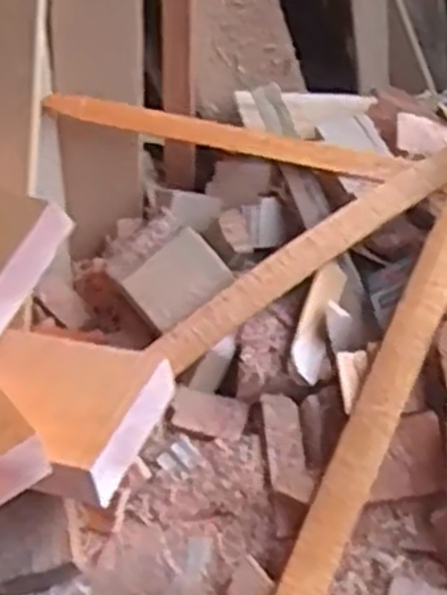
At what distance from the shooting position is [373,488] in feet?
2.200

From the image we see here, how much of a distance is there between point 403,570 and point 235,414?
0.577ft

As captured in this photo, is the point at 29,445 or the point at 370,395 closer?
the point at 29,445

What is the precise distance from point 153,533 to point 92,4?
0.452 metres

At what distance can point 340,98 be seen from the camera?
0.942m

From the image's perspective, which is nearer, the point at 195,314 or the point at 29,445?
the point at 29,445

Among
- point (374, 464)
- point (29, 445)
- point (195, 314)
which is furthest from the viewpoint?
point (195, 314)

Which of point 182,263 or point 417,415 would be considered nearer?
point 417,415

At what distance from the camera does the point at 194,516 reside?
70.9 cm

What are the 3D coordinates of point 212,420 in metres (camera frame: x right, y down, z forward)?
(-0.008, 0.096, 0.748)

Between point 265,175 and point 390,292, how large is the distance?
7.91 inches

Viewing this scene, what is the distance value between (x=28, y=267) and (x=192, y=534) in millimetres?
228

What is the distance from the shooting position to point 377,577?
2.163 feet

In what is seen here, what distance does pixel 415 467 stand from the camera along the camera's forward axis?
0.667m

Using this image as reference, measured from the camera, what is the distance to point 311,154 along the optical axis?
0.812m

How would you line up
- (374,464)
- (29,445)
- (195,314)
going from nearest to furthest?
(29,445) < (374,464) < (195,314)

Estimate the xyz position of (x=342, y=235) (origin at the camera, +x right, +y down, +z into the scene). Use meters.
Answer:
(0.100, -0.052, 0.767)

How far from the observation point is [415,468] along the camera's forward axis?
0.666 metres

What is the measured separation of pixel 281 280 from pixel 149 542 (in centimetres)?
22.1

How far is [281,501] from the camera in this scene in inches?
27.29

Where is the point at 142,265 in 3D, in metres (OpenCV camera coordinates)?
(-0.067, -0.027, 0.776)

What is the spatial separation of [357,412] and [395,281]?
0.130 meters

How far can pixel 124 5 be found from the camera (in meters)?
0.835
